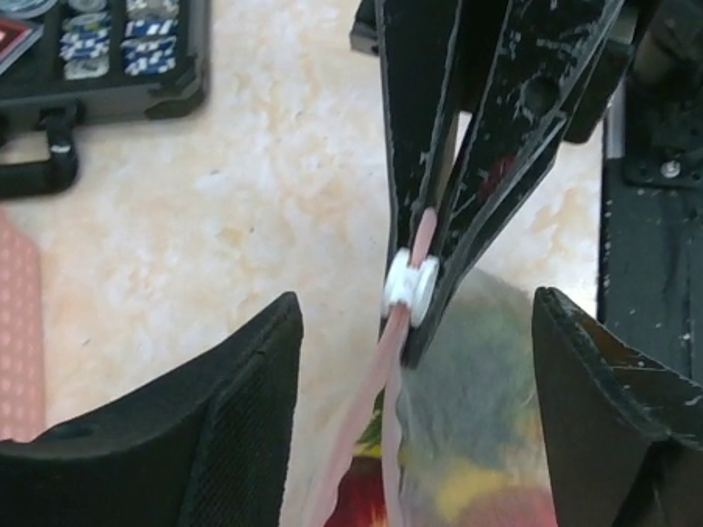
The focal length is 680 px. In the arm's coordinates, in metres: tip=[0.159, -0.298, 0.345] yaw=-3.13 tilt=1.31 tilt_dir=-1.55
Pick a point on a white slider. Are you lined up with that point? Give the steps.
White slider: pixel (412, 281)
Spot straight below the gripper: (422, 323)
Error right in the picture ≈ -0.003 m
Error up in the picture ≈ 0.008 m
Picture right, in the arm's axes = (cos(yaw), sin(yaw)) = (cos(-3.13), sin(-3.13)) = (-1.000, -0.012)
Picture up, in the arm's axes = (-sin(yaw), cos(yaw)) = (0.012, -1.000)
Move = error right · picture right + error up · picture up = -0.003 · (-1.000, -0.012) + 0.008 · (0.012, -1.000) = (0.003, -0.008) m
Goal = tip + move = (0.159, -0.298) + (0.003, -0.008) = (0.162, -0.306) m
Length of the move = √(0.003² + (-0.008)²) = 0.009 m
Lined up (within 0.02 m)? 0.009 < 0.02, so yes
